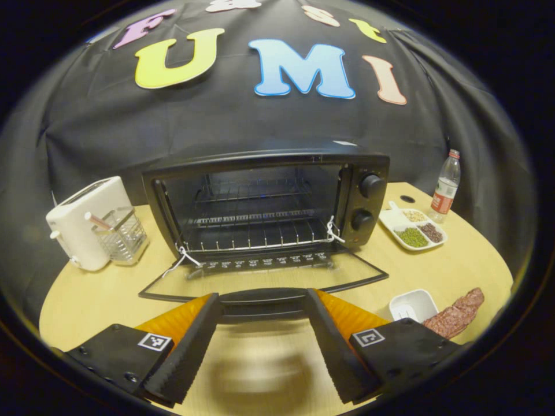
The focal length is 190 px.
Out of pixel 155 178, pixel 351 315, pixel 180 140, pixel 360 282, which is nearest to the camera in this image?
pixel 351 315

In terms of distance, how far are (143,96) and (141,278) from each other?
604 mm

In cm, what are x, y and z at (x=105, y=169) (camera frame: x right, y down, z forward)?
(-60.4, -16.5, 42.9)

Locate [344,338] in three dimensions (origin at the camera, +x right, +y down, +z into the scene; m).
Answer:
(0.038, 0.076, 0.068)

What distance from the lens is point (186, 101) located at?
42.3cm

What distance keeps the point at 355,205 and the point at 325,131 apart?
408 mm

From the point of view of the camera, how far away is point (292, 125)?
20.86 inches

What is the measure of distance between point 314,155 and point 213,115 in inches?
16.61

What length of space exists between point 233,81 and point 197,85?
0.371 ft

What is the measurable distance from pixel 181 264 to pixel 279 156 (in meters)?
0.27

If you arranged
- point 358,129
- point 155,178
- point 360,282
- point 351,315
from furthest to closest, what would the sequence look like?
point 358,129 > point 360,282 > point 155,178 > point 351,315

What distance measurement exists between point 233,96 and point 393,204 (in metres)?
0.58

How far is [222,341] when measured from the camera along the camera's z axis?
6.80 inches

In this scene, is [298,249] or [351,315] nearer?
[351,315]

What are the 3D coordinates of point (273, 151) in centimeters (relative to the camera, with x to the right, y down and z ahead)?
(-0.3, -7.9, 21.9)

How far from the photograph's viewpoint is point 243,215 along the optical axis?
36.6 centimetres

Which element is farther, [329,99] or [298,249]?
[329,99]

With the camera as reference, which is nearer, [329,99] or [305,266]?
[305,266]

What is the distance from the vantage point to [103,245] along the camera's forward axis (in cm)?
24.7

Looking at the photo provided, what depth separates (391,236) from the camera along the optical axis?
35.9 cm

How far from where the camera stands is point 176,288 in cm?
25.3

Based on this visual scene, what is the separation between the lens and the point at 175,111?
16.88 inches

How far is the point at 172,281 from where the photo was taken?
266 mm
